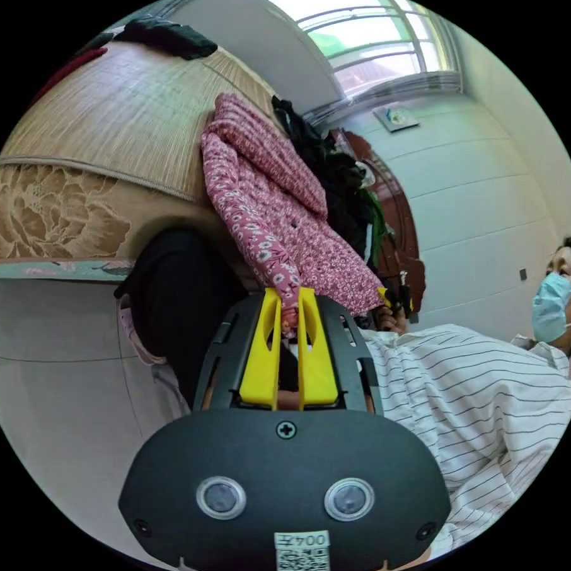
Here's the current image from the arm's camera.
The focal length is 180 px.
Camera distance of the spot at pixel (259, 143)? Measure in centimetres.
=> 36.3
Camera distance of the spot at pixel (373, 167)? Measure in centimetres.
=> 174.0
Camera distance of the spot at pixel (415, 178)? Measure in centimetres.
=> 151.3
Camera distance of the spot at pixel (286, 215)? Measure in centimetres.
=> 48.4
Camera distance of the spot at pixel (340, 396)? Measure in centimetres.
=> 6.1
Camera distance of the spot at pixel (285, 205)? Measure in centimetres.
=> 49.0
